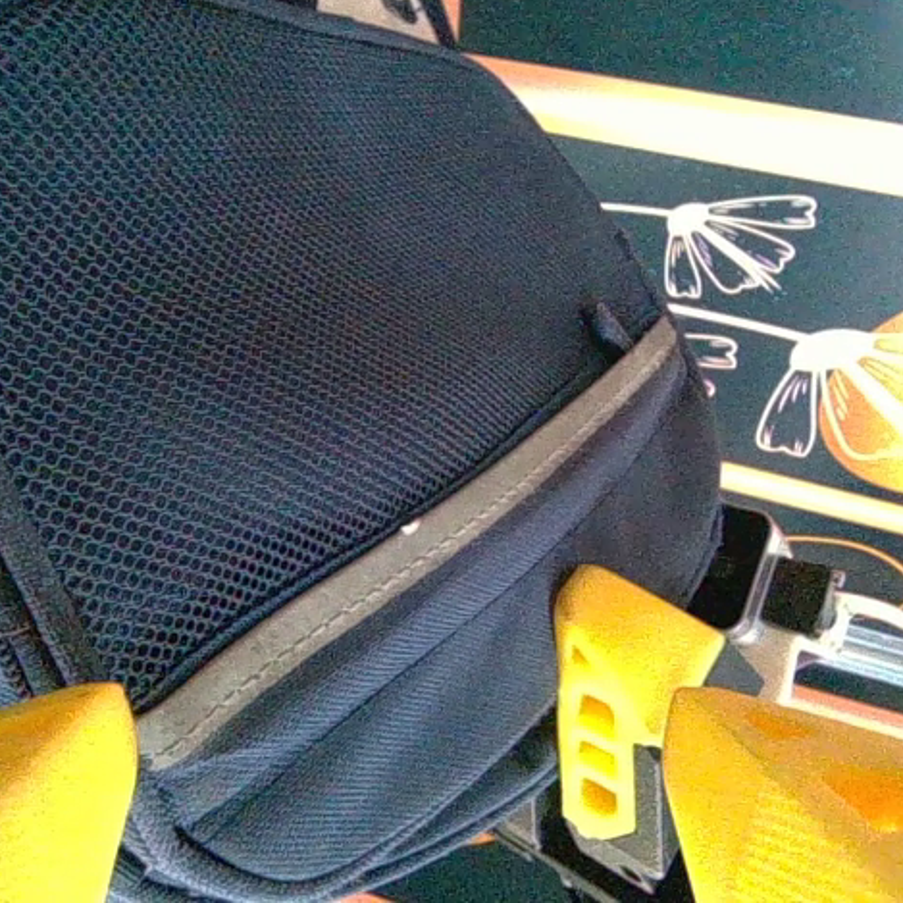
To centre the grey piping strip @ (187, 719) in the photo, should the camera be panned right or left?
left
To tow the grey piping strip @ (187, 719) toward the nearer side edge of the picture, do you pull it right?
no
